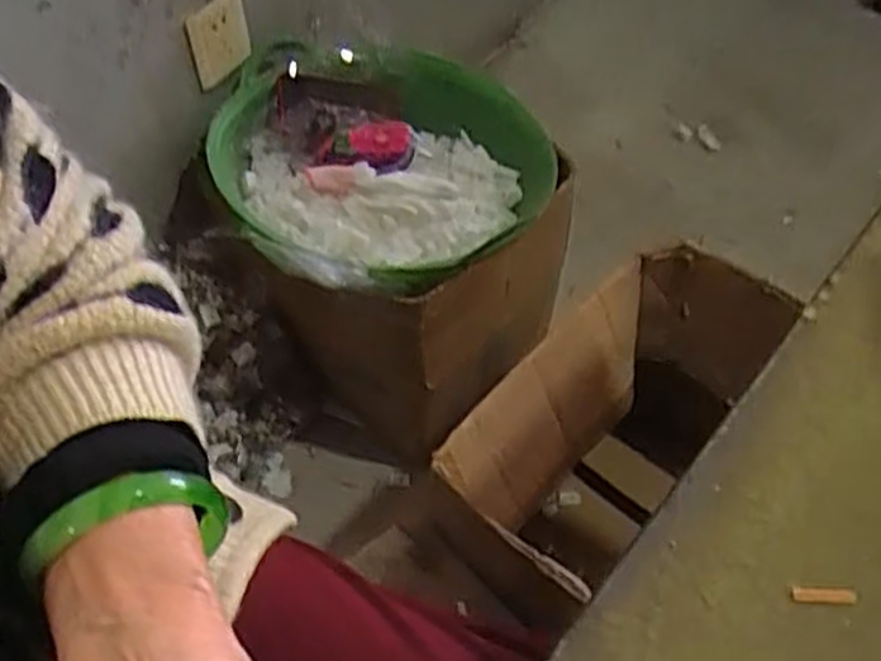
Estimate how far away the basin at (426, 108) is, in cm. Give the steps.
Edges: (202, 156), (558, 159)
Physical size ~ 40.9 cm
Size in the image = sqrt((558 - 202)**2 + (159 - 156)**2) = 356 px
Focal length ~ 870 px
Depth = focal length * physical size / size in the image = 870 * 40.9 / 356 = 100.0 cm
